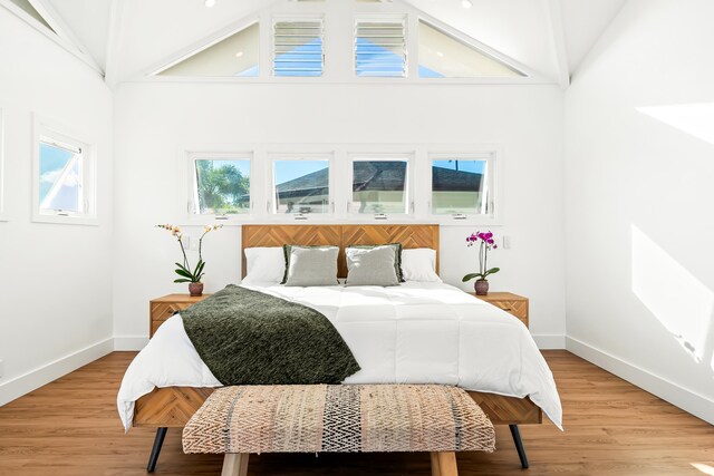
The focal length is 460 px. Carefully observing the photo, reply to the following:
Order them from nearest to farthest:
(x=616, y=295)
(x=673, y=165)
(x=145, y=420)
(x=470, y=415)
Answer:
(x=470, y=415), (x=145, y=420), (x=673, y=165), (x=616, y=295)

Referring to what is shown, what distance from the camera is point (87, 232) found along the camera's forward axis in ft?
13.5

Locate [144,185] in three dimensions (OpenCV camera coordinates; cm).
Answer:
(-212, -52, 458)

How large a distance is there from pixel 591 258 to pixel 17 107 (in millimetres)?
4749

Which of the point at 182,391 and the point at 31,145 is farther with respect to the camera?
the point at 31,145

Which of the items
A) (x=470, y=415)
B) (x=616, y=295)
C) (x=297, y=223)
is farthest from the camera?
(x=297, y=223)

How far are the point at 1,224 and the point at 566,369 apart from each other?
440 cm

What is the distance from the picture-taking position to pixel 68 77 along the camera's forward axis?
3.84 m

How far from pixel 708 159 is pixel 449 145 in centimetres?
226

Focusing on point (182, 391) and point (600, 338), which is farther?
point (600, 338)

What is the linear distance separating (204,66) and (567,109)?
3681 millimetres

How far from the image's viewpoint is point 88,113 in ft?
13.6

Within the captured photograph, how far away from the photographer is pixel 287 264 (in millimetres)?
4004

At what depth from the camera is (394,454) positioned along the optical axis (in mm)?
2400

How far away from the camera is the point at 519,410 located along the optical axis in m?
2.20

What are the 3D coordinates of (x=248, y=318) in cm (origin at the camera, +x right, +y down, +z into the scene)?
(-55, 41, 233)

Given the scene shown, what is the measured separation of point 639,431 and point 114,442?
9.54 feet

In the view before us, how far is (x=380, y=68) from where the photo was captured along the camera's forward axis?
4.70 m

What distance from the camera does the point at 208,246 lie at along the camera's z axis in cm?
459

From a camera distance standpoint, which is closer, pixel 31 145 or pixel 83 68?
pixel 31 145

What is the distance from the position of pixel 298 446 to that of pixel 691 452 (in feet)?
6.71

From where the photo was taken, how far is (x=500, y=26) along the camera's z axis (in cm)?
436

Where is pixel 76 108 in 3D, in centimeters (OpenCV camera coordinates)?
(-241, -111, 395)
